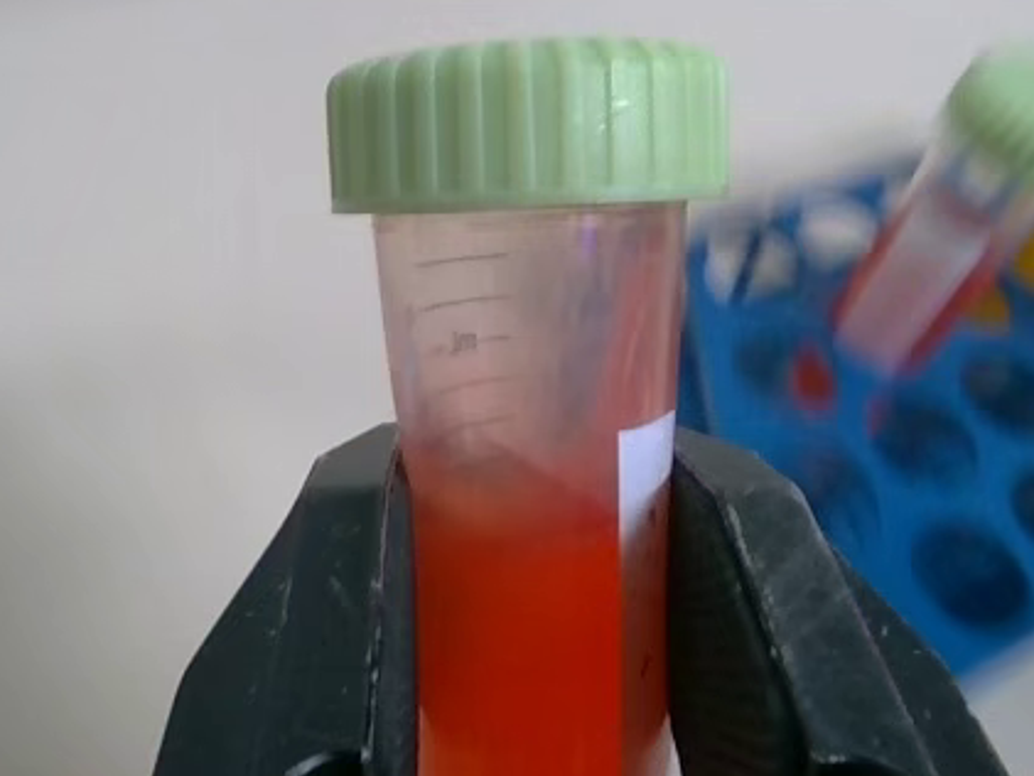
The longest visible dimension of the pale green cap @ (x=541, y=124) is 0.032 m.
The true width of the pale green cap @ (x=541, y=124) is 0.012 m.
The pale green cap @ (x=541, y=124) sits 0.069 m from the camera.
